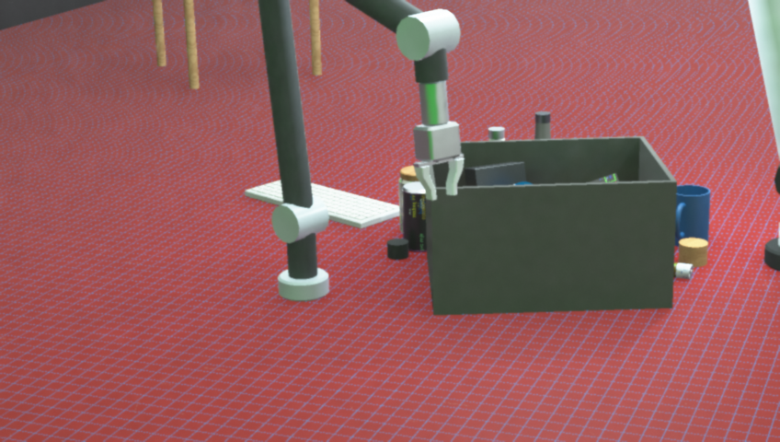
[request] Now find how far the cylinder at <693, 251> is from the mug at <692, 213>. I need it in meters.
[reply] 0.11 m
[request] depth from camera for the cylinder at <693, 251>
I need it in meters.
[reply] 2.57 m
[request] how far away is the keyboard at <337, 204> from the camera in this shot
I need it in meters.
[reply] 2.95 m
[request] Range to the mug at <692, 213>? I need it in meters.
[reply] 2.66 m
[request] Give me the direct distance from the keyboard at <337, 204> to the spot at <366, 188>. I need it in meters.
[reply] 0.18 m
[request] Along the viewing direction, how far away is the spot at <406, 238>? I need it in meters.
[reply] 2.70 m
